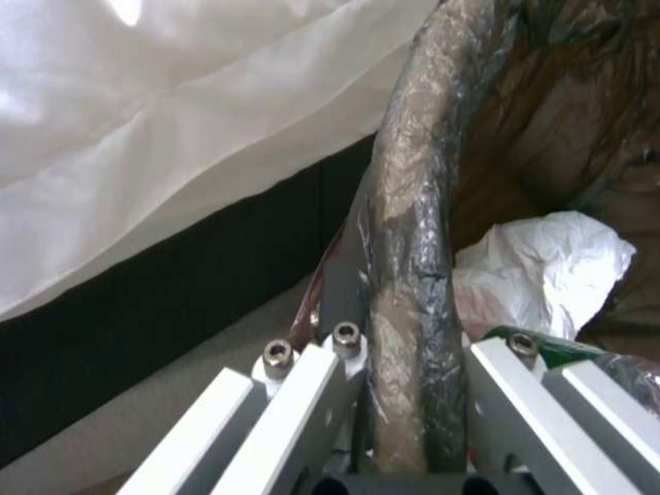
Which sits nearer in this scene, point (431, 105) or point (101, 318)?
point (431, 105)

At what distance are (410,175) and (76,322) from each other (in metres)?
0.29

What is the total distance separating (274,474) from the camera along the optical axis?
2.59 inches

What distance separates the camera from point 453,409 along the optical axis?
0.09 metres

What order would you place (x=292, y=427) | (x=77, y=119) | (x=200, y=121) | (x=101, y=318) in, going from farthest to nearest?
(x=101, y=318) → (x=200, y=121) → (x=77, y=119) → (x=292, y=427)

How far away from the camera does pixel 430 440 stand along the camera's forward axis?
3.53 inches

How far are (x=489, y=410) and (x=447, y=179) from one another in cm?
5.5

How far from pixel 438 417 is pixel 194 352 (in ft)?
1.10

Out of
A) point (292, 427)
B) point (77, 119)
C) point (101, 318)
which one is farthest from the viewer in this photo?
point (101, 318)

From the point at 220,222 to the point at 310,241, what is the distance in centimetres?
11.3

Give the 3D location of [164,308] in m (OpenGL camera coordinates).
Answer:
(-0.157, -0.044, -0.316)

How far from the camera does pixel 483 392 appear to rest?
0.09m

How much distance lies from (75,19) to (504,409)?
0.574 ft

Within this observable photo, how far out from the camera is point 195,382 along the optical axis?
1.276 ft

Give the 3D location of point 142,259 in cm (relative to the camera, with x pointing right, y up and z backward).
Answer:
(-15.5, -0.8, -27.6)

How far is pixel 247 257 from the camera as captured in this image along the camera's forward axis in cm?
34.3

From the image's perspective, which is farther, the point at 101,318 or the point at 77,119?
the point at 101,318

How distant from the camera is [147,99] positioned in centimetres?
15.3

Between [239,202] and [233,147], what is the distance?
0.362 feet

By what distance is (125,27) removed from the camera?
0.14 meters

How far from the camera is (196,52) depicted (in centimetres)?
15.5

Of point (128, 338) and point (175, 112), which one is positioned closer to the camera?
point (175, 112)

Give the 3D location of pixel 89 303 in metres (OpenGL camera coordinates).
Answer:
(-0.197, -0.034, -0.271)
